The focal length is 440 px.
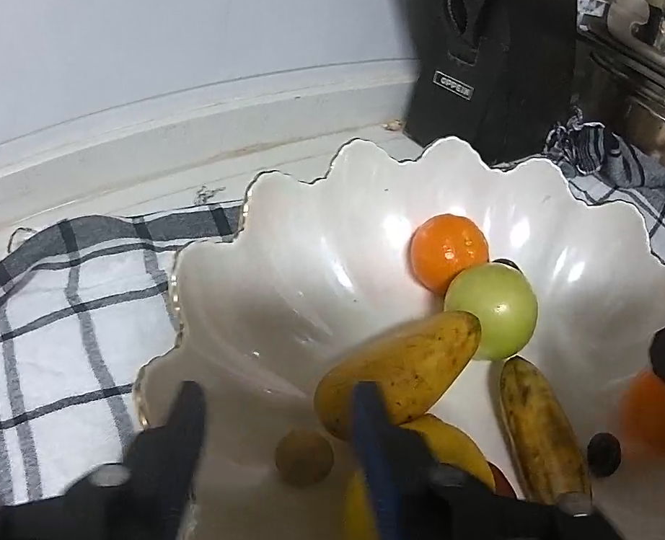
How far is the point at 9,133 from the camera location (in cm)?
25.4

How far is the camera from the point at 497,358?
203 mm

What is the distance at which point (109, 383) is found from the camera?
20.1 cm

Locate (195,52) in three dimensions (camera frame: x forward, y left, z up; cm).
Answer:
(30.0, 10.1, 16.8)

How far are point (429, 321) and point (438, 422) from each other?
0.045 meters

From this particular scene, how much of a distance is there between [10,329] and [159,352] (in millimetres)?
101

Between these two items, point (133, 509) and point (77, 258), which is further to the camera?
point (77, 258)

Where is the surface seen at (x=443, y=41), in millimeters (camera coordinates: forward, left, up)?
(335, -99, 193)

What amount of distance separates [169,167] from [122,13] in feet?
0.432

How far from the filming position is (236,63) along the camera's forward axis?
12.79 inches

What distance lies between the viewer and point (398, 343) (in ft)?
0.564

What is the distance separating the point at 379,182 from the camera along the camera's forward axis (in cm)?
24.9

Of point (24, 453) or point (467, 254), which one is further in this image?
point (467, 254)

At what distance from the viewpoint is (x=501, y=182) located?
0.259 m

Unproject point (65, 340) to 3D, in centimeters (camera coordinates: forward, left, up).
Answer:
(21.4, 14.8, -4.0)

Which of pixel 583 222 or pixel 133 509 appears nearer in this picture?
pixel 133 509

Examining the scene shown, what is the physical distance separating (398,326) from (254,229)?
0.306 ft

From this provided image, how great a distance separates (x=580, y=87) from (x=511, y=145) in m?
0.187

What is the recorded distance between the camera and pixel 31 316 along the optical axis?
8.70 inches

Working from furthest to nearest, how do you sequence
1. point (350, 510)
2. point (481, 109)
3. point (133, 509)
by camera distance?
point (481, 109)
point (350, 510)
point (133, 509)

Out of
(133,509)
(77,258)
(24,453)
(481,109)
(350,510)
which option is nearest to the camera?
(133,509)

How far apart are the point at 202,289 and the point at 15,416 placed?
0.423 feet

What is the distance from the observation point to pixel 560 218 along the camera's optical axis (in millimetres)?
252
